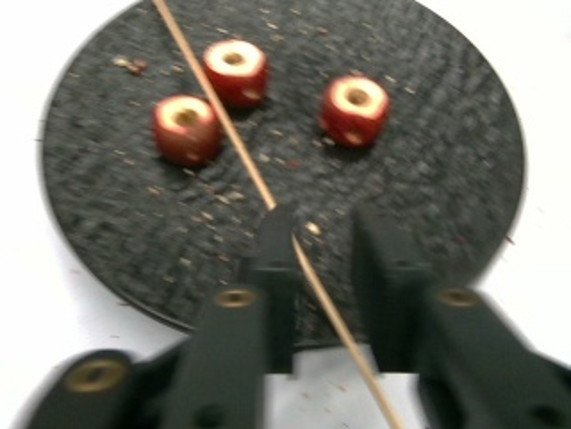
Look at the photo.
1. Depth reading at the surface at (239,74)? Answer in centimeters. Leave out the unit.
17.2
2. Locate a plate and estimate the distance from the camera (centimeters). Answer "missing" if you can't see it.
(439,179), 16.8 cm
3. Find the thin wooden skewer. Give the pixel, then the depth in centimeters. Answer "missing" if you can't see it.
(263,188), 16.5 cm
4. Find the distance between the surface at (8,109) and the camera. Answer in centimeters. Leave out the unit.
19.3
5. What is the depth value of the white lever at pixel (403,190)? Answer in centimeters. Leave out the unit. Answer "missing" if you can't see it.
missing
